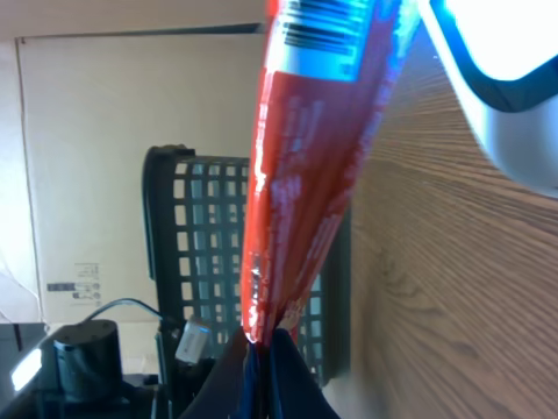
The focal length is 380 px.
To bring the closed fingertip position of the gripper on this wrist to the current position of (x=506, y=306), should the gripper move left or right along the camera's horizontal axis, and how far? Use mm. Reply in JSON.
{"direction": "right", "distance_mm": 107}

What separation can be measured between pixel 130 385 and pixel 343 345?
28.5 centimetres

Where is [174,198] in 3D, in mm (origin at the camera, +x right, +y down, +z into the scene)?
(-148, -16, 529)

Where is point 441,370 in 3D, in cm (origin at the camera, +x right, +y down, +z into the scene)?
(10.2, 10.2, 24.0)

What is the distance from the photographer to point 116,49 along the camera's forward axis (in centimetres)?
87.9

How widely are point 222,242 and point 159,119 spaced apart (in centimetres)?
50.6

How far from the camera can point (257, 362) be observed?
81 millimetres

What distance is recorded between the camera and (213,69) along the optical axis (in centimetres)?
88.2

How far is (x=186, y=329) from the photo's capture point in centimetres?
39.1

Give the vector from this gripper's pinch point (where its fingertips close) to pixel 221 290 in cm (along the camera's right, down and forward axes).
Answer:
(-7.8, 7.9, 43.4)

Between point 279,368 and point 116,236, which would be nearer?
point 279,368

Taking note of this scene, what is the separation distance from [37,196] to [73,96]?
0.888 ft

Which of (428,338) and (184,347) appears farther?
(184,347)

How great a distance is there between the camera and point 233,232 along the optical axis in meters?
0.52

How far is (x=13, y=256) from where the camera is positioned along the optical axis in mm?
960

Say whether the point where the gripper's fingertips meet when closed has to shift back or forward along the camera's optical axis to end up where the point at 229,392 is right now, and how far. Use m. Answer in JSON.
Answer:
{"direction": "back", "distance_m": 0.033}

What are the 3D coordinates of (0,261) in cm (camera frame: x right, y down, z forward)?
(-73.5, 13.7, 96.2)

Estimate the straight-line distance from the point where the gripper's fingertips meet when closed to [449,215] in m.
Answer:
0.17

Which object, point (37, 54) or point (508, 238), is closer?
point (508, 238)

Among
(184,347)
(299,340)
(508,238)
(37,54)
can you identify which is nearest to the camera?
(508,238)

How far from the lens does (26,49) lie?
0.88 metres

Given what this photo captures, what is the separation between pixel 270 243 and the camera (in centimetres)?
8.6

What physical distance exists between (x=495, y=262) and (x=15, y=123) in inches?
42.45

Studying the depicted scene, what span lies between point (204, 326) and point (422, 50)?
0.32 meters

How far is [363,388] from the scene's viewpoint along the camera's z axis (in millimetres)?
427

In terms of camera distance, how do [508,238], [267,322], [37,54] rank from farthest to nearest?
[37,54], [508,238], [267,322]

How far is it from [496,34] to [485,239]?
0.14 metres
